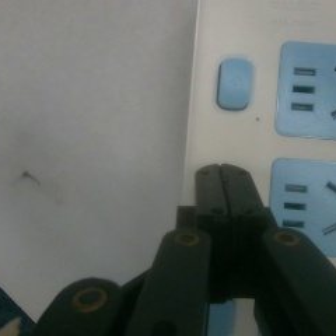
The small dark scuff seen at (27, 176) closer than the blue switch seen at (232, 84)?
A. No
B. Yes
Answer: A.
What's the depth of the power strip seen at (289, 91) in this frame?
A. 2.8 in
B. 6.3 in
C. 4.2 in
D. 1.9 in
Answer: C.
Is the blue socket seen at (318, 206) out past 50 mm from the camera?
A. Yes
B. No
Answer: A.
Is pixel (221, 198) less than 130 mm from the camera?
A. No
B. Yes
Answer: B.
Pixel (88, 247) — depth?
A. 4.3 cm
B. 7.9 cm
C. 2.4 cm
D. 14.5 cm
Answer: D.
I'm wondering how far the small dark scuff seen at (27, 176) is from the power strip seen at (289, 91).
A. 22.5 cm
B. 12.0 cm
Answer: B.
